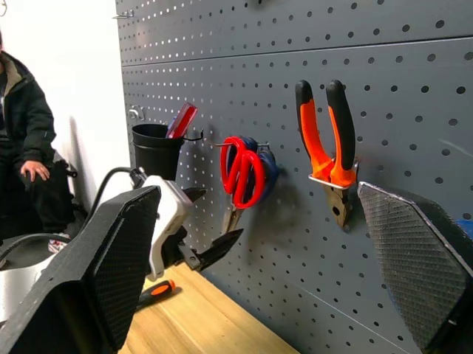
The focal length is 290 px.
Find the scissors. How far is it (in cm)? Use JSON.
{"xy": [250, 171], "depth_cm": 34.6}
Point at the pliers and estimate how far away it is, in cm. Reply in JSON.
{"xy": [337, 173], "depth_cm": 25.3}
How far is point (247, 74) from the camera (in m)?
0.381
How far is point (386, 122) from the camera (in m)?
0.257
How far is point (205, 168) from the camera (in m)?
0.505
